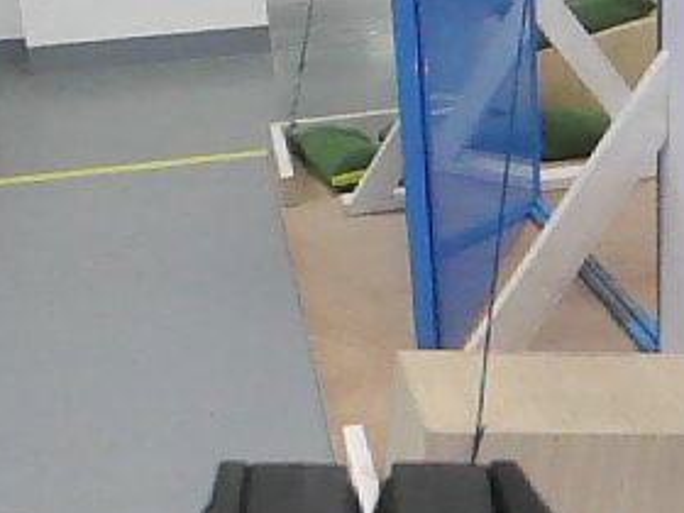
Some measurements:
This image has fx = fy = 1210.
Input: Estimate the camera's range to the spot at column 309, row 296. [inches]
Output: About 100.9 inches
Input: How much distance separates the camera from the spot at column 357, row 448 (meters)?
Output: About 1.803 meters
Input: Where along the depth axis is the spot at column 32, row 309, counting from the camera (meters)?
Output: About 2.669 meters
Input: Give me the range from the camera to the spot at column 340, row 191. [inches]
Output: About 124.8 inches
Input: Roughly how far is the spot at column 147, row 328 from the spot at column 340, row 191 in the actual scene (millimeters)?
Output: About 837 millimeters
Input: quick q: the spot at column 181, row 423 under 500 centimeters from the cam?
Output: Yes
